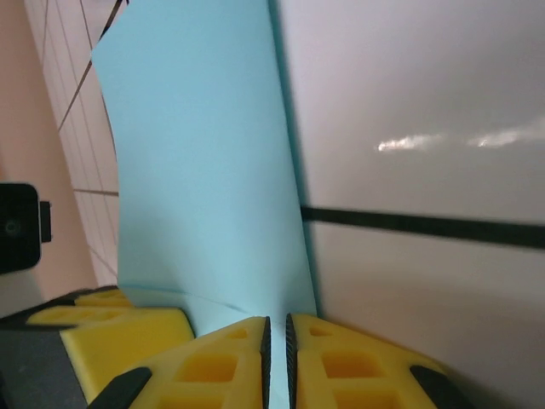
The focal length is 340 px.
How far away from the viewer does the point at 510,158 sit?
0.047 metres

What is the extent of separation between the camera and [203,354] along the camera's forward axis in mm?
70

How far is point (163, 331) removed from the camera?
0.416 ft

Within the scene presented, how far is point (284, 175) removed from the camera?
0.089 metres

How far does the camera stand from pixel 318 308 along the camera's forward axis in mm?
92

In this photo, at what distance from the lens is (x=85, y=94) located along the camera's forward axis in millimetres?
293

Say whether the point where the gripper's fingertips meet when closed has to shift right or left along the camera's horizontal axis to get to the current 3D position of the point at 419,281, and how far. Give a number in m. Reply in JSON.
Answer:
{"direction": "right", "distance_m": 0.026}

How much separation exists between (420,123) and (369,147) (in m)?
0.012

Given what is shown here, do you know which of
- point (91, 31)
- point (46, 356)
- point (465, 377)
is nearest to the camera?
point (465, 377)

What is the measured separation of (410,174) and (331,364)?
42 millimetres

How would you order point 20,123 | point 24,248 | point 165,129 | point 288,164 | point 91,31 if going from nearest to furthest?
point 288,164
point 165,129
point 24,248
point 91,31
point 20,123

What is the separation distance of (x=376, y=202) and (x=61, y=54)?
403 mm

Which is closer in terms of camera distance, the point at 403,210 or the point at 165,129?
the point at 403,210

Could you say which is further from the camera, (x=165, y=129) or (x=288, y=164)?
(x=165, y=129)

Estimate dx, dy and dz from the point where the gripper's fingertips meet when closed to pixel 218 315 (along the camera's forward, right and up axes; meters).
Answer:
(0.038, -0.023, -0.007)

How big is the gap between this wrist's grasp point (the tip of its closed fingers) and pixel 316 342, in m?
0.023

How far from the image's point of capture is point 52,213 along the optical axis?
597 mm

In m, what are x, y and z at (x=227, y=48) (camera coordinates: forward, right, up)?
(0.095, -0.013, 0.045)

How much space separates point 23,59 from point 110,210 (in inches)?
17.41

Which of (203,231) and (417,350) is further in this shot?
(203,231)

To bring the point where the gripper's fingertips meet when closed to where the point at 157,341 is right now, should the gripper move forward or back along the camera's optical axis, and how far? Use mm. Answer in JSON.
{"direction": "forward", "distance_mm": 31}

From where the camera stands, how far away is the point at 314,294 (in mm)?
92

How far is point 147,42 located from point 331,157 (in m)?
0.106

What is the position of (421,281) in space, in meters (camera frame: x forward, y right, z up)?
(0.064, 0.029, -0.014)

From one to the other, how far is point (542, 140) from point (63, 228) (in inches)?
27.58

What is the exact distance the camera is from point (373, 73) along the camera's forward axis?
6.2cm

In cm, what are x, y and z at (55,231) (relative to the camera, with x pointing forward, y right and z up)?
(60.1, -39.0, -4.2)
